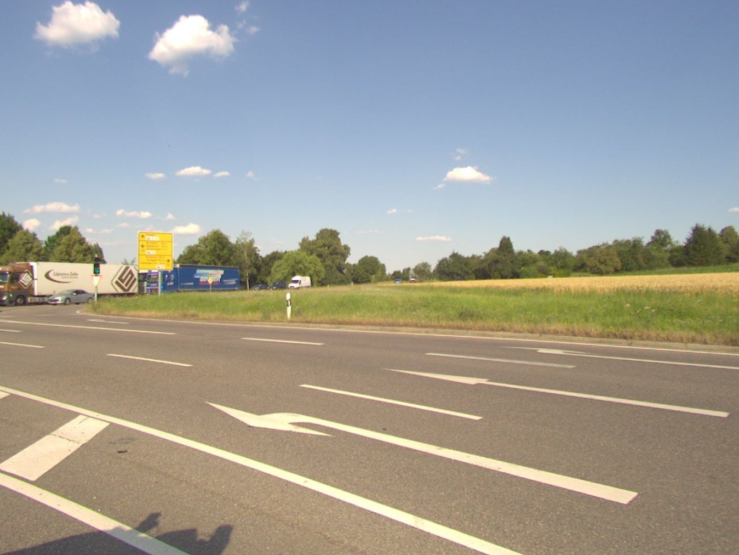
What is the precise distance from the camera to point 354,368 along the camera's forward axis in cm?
947

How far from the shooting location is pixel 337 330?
57.3ft

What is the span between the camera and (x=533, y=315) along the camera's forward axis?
15086 millimetres

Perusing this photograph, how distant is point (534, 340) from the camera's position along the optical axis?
13120 mm

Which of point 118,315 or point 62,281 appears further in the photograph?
point 62,281

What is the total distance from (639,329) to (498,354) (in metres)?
3.33

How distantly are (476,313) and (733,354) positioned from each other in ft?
22.0

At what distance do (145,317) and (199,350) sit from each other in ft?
47.7

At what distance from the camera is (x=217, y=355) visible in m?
11.5

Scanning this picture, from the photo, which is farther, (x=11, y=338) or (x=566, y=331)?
(x=11, y=338)

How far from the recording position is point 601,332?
1244 cm

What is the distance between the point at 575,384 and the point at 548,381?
1.17 feet

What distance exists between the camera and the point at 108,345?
1378 centimetres

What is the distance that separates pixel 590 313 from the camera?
49.1ft

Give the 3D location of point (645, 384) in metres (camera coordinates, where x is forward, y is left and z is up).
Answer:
(7.64, -3.74, -1.41)

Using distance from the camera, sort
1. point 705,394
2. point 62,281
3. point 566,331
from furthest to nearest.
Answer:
point 62,281 > point 566,331 > point 705,394

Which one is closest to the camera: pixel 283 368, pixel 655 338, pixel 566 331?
pixel 283 368

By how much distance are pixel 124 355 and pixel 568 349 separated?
31.1ft

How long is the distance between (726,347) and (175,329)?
631 inches

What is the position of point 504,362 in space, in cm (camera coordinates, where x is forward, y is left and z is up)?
(972, -236, -145)

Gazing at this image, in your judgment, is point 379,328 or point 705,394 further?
point 379,328

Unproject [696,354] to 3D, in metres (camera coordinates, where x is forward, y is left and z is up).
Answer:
(10.44, -6.02, -1.38)

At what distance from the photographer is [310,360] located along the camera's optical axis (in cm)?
1051
